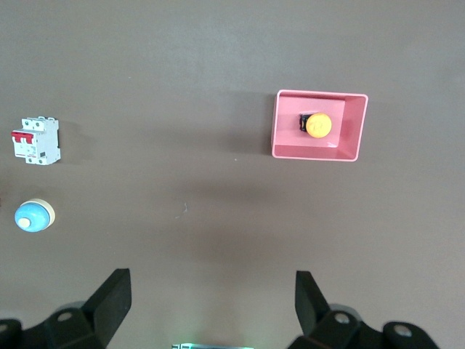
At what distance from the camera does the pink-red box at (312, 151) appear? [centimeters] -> The pink-red box at (312, 151) lies at roughly 50.5 centimeters from the camera.
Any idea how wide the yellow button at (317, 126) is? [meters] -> The real width of the yellow button at (317, 126) is roughly 0.037 meters.
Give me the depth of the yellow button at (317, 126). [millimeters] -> The depth of the yellow button at (317, 126) is 439 millimeters.
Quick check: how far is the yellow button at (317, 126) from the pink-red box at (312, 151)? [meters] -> The distance of the yellow button at (317, 126) from the pink-red box at (312, 151) is about 0.075 meters.
